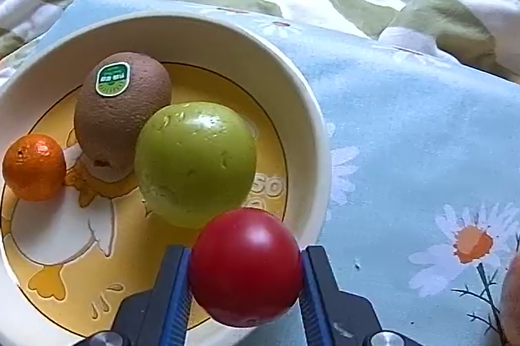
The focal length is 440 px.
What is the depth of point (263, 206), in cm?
21.0
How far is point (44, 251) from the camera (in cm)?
21.1
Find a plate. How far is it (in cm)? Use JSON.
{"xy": [316, 120], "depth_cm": 19.6}
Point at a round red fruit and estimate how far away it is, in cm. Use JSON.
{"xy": [246, 268], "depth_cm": 10.1}
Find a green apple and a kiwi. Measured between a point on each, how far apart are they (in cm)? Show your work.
Green apple: pixel (196, 163), depth ~ 17.2 cm
Kiwi: pixel (121, 109), depth ~ 20.8 cm
Difference across the image ~ 4.8 cm
Depth difference = 20.8 - 17.2 = 3.6 cm
Total distance = sqrt(difference across the image**2 + depth difference**2) = sqrt(4.8**2 + 3.6**2) = 6.0 cm
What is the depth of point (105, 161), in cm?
21.5
